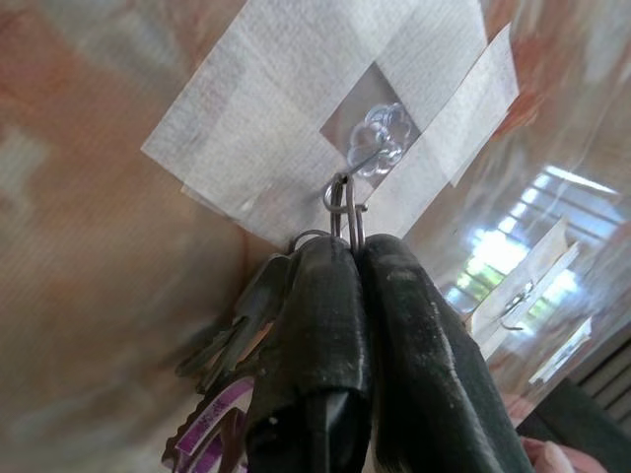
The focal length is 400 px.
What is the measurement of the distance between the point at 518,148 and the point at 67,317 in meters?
0.169

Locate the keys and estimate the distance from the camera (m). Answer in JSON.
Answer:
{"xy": [258, 326], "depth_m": 0.117}

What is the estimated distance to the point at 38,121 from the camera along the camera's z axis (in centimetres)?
6.6

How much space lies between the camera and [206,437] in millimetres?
108

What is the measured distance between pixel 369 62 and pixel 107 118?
0.061 metres

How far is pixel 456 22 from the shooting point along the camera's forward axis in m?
0.107

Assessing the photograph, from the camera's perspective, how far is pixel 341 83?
0.097 m

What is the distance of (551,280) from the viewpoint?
11.49 inches

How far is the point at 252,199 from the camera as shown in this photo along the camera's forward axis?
0.101m

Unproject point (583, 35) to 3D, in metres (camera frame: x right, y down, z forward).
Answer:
(0.099, -0.073, 0.146)

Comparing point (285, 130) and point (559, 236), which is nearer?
point (285, 130)

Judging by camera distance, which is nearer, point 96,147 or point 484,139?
point 96,147

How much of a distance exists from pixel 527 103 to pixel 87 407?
177mm

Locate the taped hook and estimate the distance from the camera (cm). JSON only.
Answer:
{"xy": [366, 150], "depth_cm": 11.5}

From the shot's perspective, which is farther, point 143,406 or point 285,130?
point 143,406

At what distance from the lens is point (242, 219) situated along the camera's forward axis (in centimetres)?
10.2

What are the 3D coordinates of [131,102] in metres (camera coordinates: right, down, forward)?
(-0.034, -0.024, 0.073)

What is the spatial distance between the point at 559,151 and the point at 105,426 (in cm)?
21.8

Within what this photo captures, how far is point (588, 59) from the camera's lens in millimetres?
158
